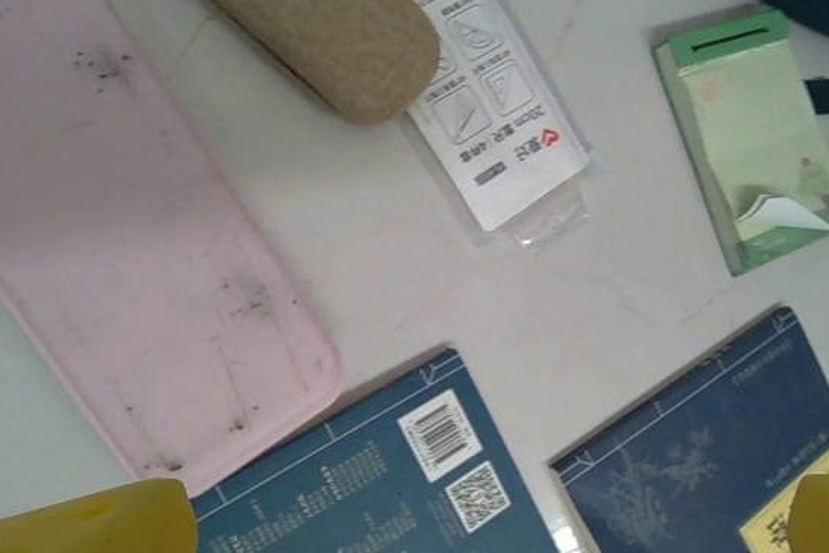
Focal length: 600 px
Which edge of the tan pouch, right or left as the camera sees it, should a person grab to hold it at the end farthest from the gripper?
left
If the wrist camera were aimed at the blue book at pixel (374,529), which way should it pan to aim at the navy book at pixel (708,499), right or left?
right
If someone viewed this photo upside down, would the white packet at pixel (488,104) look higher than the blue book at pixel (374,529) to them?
no
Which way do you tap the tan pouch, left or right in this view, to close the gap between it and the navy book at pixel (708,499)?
right
